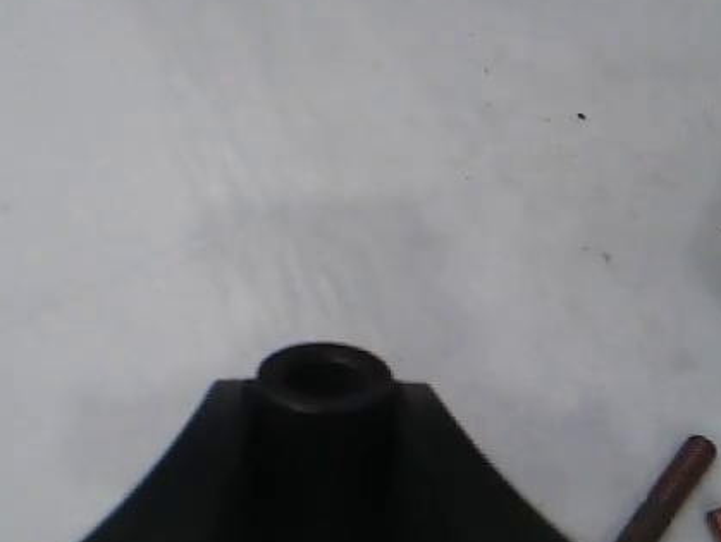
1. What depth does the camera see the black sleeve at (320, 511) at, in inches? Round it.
4in.
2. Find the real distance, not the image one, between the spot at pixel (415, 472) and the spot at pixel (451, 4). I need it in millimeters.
302mm.
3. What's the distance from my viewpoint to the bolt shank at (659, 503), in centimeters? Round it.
27cm.
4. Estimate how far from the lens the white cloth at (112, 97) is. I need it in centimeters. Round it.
34cm.
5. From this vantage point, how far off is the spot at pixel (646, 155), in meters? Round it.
0.33m.
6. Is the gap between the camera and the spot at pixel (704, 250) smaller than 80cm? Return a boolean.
True
